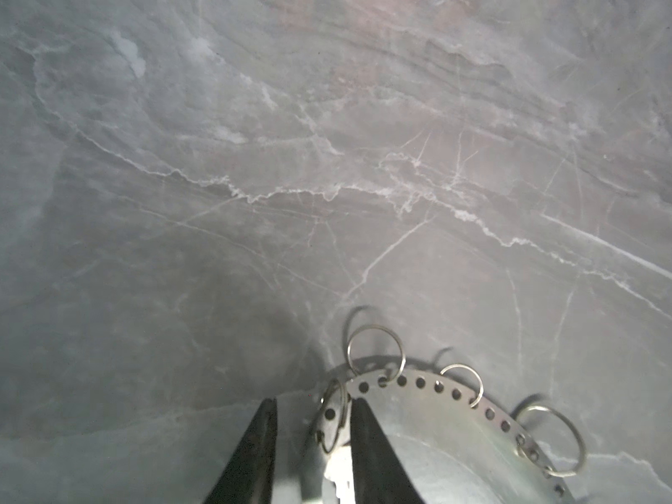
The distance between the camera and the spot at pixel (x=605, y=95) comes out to 17.7 cm.
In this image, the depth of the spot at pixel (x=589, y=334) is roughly 14.3 cm.
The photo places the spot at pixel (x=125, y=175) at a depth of 11.2 cm.
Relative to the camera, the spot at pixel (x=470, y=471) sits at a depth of 11.9 cm.
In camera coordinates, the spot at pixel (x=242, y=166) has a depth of 12.3 cm.
